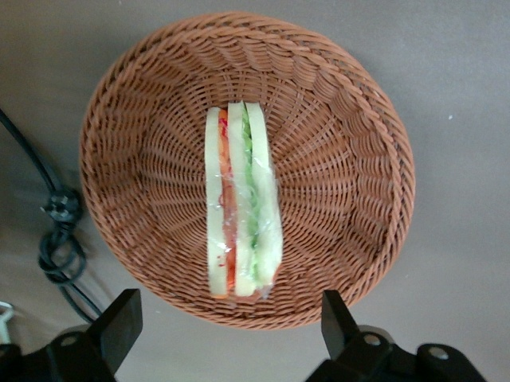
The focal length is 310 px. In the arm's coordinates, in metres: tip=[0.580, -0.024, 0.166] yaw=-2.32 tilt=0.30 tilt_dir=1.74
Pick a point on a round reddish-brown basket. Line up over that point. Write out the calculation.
Round reddish-brown basket: at (343, 157)
Spot straight below the gripper: (253, 239)
Gap right in the picture ≈ 0.064 m
Gap up in the picture ≈ 0.035 m
Picture right, in the arm's axes = (cos(yaw), sin(yaw)) = (cos(-2.32), sin(-2.32)) = (-0.681, -0.732)
Picture up, in the arm's axes = (-sin(yaw), cos(yaw)) = (0.732, -0.681)
Move = gap right · picture right + gap up · picture up = 0.064 · (-0.681, -0.732) + 0.035 · (0.732, -0.681) = (-0.018, -0.071) m
Goal = tip + move = (0.580, -0.024) + (-0.018, -0.071) = (0.562, -0.095) m
Distance to move = √((-0.018)² + (-0.071)²) = 0.073 m
Lined up before the move (within 0.02 m)? 0.073 ≥ 0.02, so no
